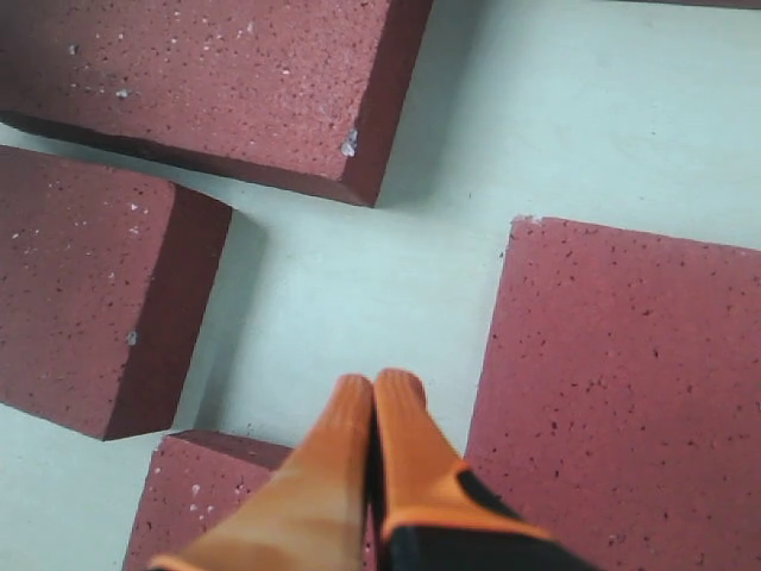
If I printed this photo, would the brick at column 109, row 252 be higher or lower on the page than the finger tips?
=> Higher.
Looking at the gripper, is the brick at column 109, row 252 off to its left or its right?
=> Left.
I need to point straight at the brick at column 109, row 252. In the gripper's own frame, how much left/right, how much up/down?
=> Left 123 millimeters, down 21 millimeters.
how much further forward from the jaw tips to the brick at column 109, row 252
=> 159 millimeters.
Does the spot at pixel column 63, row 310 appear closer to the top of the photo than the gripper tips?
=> Yes.
